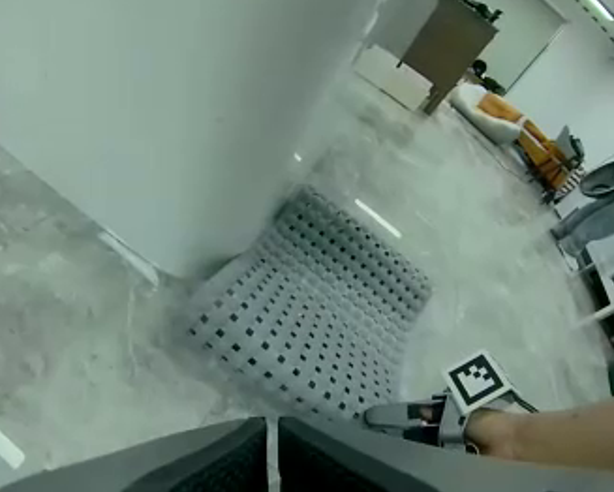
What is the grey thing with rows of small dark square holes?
A floor mat
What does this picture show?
A grey mat with dark holes lies on a shiny floor beside a large white object, with a hand and a gripper nearby.
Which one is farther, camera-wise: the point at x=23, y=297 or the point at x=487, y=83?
The point at x=487, y=83.
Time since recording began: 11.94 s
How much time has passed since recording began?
11.94 s
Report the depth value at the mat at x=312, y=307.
49.3 centimetres.
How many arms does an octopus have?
An octopus has eight arms.
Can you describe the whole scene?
A tilted view looks down on a grey, perforated mat lying on a glossy, mottled floor next to a large white object. A person's hand near the bottom right is by a device bearing a black and white square marker. In the background there is a brown piece of furniture, something orange and white, and part of a person.
